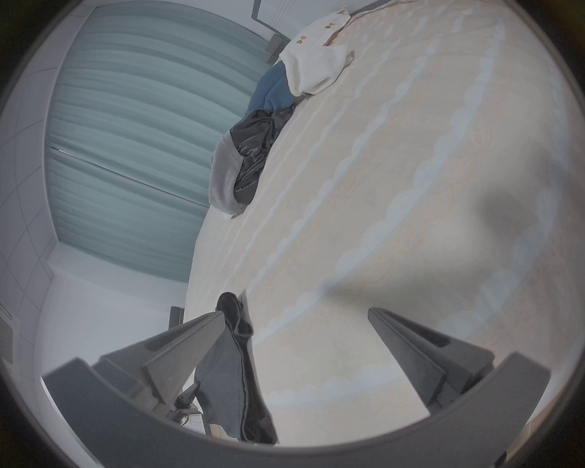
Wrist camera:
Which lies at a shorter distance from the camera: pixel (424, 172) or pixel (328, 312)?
Pixel (424, 172).
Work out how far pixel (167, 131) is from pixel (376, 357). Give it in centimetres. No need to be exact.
178 cm.
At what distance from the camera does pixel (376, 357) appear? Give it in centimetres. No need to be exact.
8 cm.
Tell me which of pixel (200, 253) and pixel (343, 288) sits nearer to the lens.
Pixel (343, 288).
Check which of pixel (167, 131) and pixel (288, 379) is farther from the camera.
Pixel (167, 131).
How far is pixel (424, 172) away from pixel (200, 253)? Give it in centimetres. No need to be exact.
106 cm.
